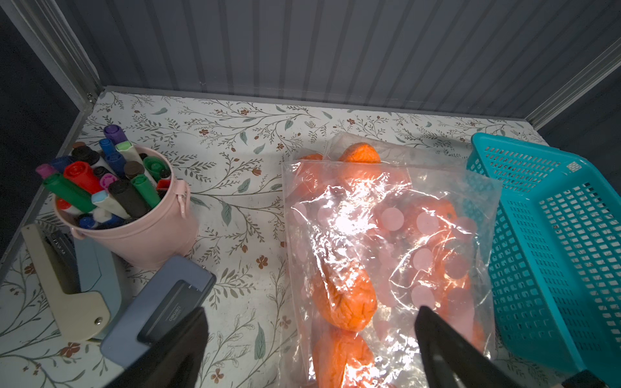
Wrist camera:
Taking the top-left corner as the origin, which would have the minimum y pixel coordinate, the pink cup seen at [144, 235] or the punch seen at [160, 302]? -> the pink cup
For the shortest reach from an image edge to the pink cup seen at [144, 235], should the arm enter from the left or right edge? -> left
